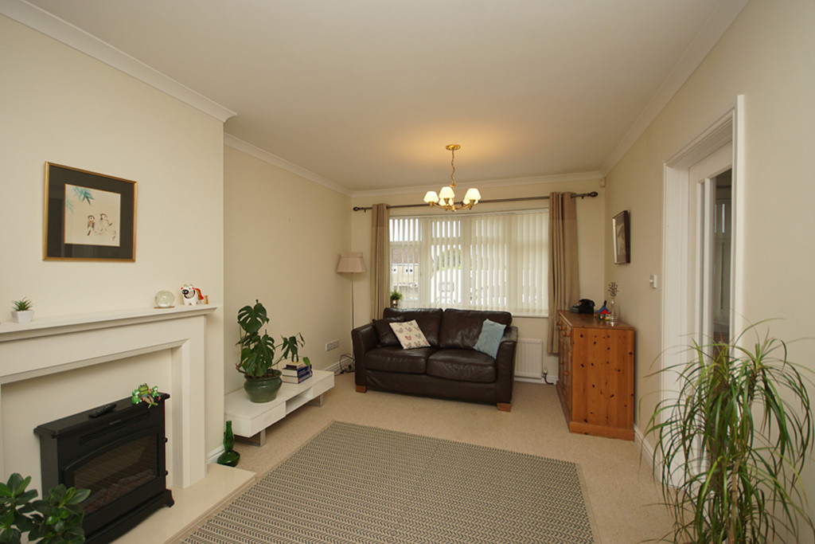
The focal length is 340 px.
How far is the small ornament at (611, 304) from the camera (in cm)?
299.4
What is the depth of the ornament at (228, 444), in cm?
232.3
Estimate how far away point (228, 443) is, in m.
2.256
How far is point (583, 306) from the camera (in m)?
3.585
